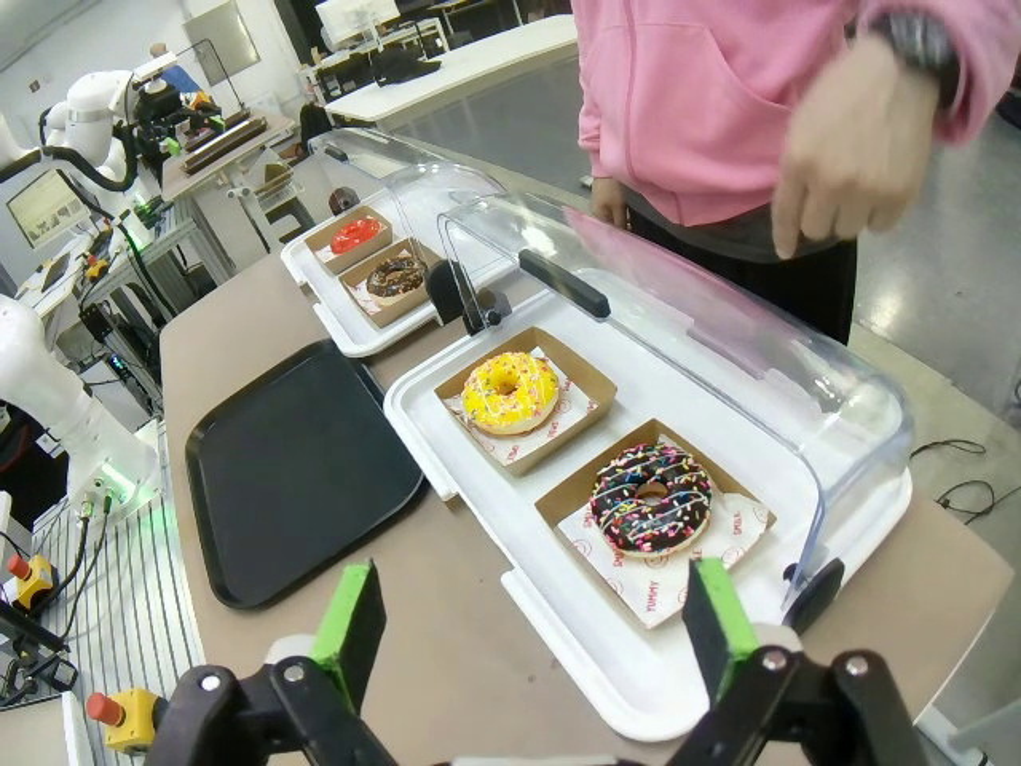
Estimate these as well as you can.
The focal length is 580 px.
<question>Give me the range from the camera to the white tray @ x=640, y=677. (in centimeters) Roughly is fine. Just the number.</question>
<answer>36</answer>
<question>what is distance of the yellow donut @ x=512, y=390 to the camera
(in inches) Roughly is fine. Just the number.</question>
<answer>23</answer>
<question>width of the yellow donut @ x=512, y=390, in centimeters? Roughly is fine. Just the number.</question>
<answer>9</answer>
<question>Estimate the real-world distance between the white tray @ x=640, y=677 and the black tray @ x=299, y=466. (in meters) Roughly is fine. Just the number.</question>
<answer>0.43</answer>
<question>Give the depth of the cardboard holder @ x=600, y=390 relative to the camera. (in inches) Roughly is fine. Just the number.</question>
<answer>21</answer>
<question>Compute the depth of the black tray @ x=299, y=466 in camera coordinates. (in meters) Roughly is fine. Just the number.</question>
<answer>0.61</answer>
